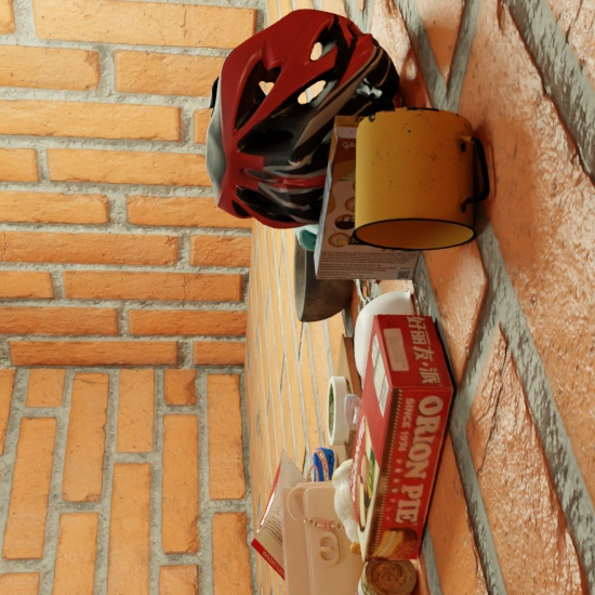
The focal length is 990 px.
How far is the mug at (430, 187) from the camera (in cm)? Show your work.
Edges: (421, 108), (421, 250)
Real size ≈ 11.5 cm
Apparent size = 250 − 108 = 142 px
Distance from the camera = focal length × real size / apparent size = 990 × 11.5 / 142 = 80.2 cm
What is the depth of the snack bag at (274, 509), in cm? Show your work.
Edges: (289, 457), (267, 563)
Real size ≈ 14.5 cm
Apparent size = √((289 − 267)² + (563 − 457)²) = 108 px
Distance from the camera = focal length × real size / apparent size = 990 × 14.5 / 108 = 132.9 cm
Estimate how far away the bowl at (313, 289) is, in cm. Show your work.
Edges: (300, 230), (300, 320)
Real size ≈ 13.0 cm
Apparent size = 320 − 230 = 90 px
Distance from the camera = focal length × real size / apparent size = 990 × 13.0 / 90 = 143.0 cm
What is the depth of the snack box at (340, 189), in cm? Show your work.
Edges: (358, 117), (355, 279)
Real size ≈ 15.7 cm
Apparent size = √((358 − 355)² + (279 − 117)²) = 162 px
Distance from the camera = focal length × real size / apparent size = 990 × 15.7 / 162 = 95.9 cm
